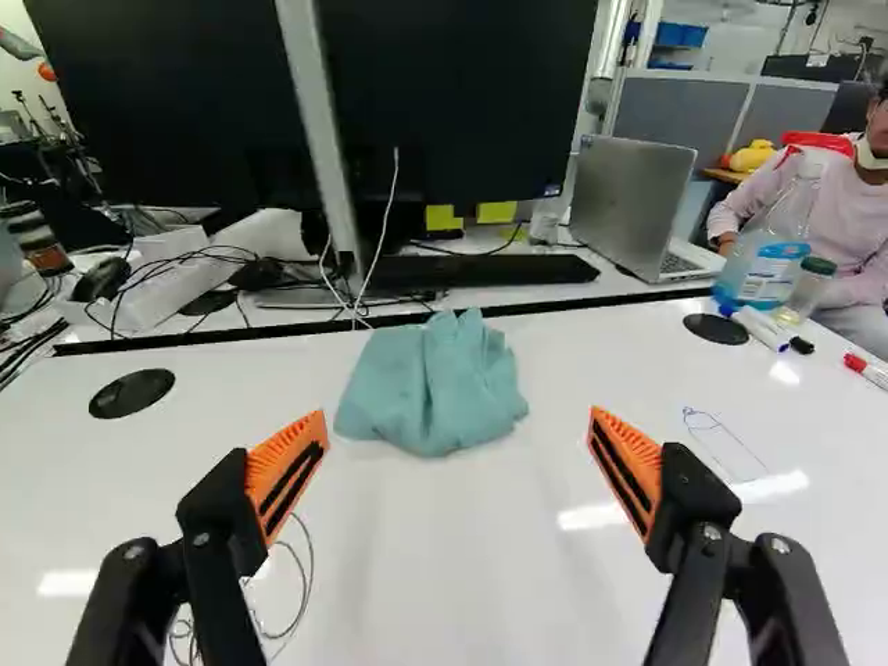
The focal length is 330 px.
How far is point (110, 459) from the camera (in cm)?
32.0
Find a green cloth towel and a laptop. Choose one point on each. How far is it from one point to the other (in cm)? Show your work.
Green cloth towel: at (433, 387), depth ≈ 37.0 cm
Laptop: at (630, 186), depth ≈ 60.9 cm
Gap across the image ≈ 48.8 cm
Depth gap = 60.9 - 37.0 = 23.9 cm
Straight-line distance = √(gap across the image² + depth gap²) = √(48.8² + 23.9²) = 54.3 cm
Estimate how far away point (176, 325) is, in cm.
50.9
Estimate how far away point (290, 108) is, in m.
0.456
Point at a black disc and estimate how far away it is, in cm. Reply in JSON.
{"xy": [140, 389], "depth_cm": 40.2}
